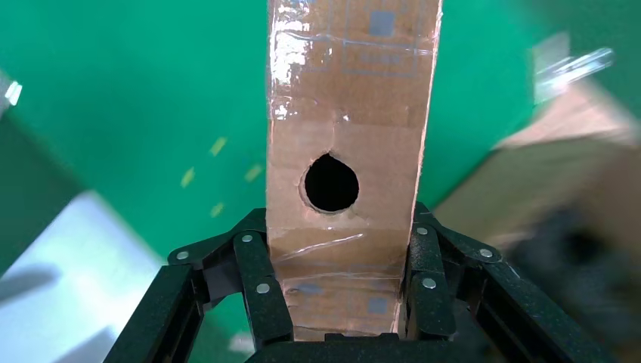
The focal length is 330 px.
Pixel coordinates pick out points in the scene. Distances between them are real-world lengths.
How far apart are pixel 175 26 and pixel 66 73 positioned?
180mm

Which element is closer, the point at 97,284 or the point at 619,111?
the point at 619,111

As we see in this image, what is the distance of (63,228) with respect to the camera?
20.04 inches

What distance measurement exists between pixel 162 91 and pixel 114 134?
0.10 metres

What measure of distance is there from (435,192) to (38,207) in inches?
23.43

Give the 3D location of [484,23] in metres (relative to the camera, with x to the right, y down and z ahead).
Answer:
(0.193, -0.193, 0.391)

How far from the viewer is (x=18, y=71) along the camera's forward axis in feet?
1.56

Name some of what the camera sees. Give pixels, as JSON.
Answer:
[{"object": "box", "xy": [348, 121]}]

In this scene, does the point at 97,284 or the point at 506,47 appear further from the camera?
the point at 97,284

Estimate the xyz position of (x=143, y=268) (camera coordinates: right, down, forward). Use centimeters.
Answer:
(-27.2, 12.6, 49.9)

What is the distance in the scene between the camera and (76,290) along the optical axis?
527mm

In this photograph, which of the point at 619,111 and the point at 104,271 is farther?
the point at 104,271

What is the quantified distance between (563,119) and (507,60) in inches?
3.88

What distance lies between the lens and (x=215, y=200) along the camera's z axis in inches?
18.18

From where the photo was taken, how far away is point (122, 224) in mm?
495

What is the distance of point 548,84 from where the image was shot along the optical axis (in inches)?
15.41

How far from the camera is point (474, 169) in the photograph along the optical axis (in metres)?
0.42

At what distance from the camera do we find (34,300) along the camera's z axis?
0.54 metres
